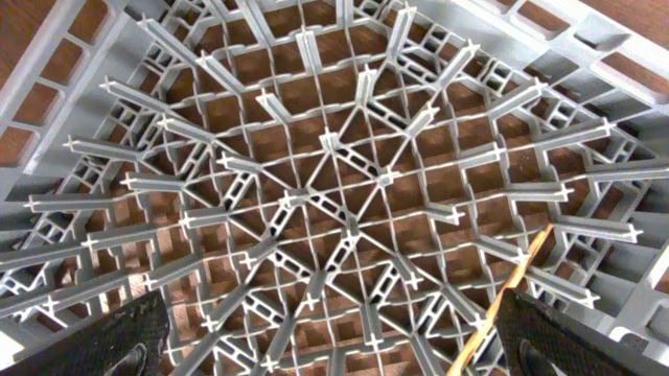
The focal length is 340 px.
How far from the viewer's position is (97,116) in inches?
12.65

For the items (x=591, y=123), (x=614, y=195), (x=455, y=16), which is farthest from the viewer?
(x=614, y=195)

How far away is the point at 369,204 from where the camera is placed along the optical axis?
1.059 feet

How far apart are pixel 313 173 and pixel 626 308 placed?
272 mm

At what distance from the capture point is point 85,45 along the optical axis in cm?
27.7

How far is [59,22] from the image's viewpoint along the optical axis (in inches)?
9.75

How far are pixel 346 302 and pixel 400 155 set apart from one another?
0.150 meters

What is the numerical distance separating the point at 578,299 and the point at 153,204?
0.373m

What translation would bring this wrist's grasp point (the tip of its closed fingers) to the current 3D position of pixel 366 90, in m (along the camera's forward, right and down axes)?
(0.185, 0.027, -0.115)

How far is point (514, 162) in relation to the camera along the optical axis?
1.063 feet

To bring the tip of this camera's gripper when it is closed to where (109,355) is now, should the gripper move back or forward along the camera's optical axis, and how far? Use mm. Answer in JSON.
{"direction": "back", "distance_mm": 24}

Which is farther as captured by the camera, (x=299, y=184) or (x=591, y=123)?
(x=299, y=184)

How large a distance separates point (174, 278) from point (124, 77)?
0.200m

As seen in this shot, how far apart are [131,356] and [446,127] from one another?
305 millimetres

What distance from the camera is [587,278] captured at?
0.301m

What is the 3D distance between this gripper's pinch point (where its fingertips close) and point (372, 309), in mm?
212

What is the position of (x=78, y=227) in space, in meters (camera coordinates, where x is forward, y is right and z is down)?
(0.333, -0.254, 0.038)

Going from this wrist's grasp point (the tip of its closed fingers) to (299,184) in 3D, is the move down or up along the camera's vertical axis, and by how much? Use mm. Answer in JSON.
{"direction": "up", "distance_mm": 38}

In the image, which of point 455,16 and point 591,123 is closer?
point 591,123

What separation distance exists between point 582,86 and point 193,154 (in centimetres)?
35.5

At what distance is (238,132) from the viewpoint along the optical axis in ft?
1.063

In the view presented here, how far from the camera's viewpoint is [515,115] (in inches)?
12.60

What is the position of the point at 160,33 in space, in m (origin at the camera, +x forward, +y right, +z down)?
(0.265, -0.138, -0.122)

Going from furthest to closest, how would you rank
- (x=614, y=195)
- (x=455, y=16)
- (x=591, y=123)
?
(x=614, y=195) → (x=455, y=16) → (x=591, y=123)

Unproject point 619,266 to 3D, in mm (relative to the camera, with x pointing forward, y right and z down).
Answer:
(296, 251, 69)

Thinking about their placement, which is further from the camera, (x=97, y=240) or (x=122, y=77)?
(x=122, y=77)

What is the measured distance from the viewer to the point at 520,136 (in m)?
0.323
